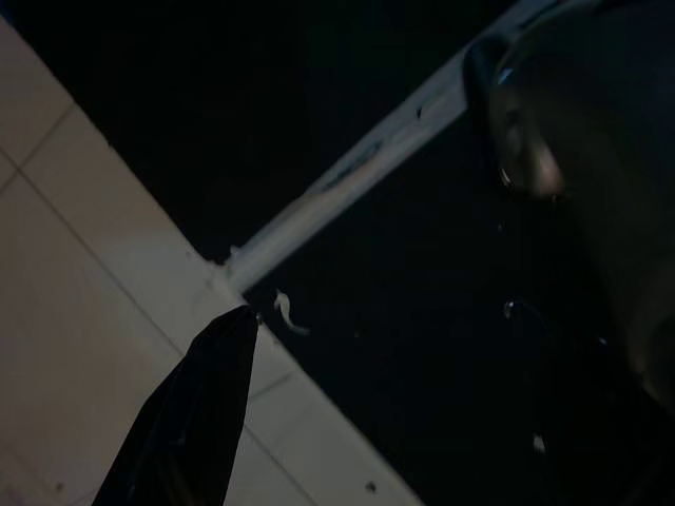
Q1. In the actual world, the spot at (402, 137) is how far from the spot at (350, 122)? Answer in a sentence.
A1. Taking depth into account, the spot at (402, 137) and the spot at (350, 122) are 7.7 centimeters apart.

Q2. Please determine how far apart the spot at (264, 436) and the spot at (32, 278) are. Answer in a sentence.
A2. The spot at (32, 278) lies at a distance from the spot at (264, 436) of about 55.9 centimeters.

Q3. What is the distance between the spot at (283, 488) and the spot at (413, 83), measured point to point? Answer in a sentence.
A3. The real-world distance between the spot at (283, 488) and the spot at (413, 83) is approximately 79.9 centimeters.

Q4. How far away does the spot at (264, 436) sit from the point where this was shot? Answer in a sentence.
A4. From where the picture was taken, the spot at (264, 436) is about 84.1 centimeters away.

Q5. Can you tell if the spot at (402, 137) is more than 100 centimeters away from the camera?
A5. no

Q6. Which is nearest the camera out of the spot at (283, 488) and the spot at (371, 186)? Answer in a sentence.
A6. Measured from the camera, the closer of the spot at (283, 488) and the spot at (371, 186) is the spot at (371, 186).

